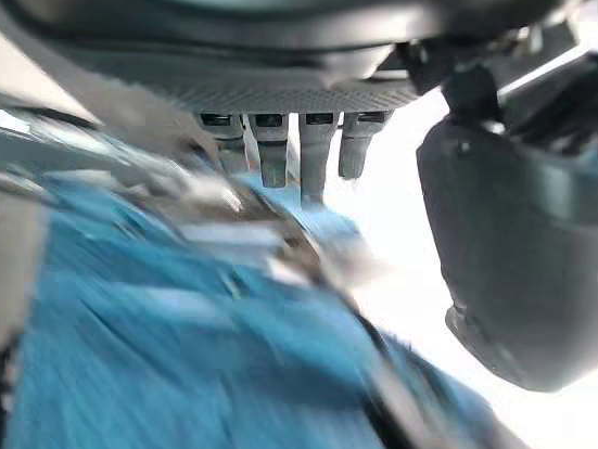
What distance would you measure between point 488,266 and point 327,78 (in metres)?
0.05

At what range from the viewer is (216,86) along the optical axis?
6.4 cm

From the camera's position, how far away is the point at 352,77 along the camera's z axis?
63 millimetres

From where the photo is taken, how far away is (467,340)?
9.3 cm

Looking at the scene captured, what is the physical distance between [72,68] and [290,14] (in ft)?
0.90

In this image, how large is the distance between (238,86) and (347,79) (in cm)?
2.1

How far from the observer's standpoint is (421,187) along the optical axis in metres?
0.08

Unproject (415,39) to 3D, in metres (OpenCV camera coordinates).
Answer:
(0.018, -0.029, 0.051)

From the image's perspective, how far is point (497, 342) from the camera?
3.30 inches

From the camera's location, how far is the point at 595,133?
0.156ft

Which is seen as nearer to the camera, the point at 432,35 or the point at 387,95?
the point at 432,35

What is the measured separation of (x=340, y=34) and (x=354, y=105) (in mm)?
28

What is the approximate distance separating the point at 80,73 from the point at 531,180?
0.29m

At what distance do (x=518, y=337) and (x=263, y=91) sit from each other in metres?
0.08

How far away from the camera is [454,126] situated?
0.06 meters

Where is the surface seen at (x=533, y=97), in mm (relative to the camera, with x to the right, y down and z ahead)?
(37, -20, 52)

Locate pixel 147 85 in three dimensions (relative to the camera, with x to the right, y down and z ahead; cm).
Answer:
(-2.9, -2.6, 6.2)

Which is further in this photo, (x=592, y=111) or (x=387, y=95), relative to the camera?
(x=387, y=95)

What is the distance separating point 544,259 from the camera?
59mm

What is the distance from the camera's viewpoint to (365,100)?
7.4cm
